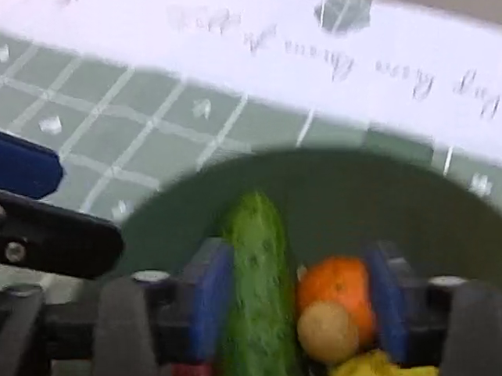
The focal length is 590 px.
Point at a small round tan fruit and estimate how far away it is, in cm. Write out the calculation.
Position in the image: (328, 333)
Edge pixels: (301, 345), (352, 320)
Span in pixels = sqrt((352 - 301)**2 + (345 - 320)**2) = 57 px
Real span ~ 2.4 cm
Distance = focal length * real span / span in pixels = 590 * 2.4 / 57 = 24.8 cm
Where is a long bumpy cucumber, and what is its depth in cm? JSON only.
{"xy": [259, 365], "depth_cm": 21.9}
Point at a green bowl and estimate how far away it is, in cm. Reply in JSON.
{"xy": [341, 199], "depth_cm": 26.9}
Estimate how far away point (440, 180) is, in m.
0.250
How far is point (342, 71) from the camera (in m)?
0.425
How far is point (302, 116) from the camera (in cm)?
39.0
